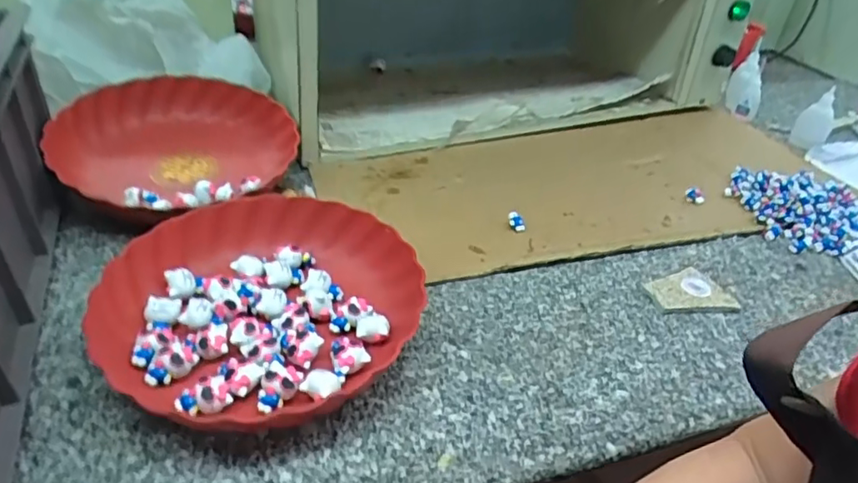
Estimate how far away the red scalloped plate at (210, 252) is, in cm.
46.7
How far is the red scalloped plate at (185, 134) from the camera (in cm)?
66.3
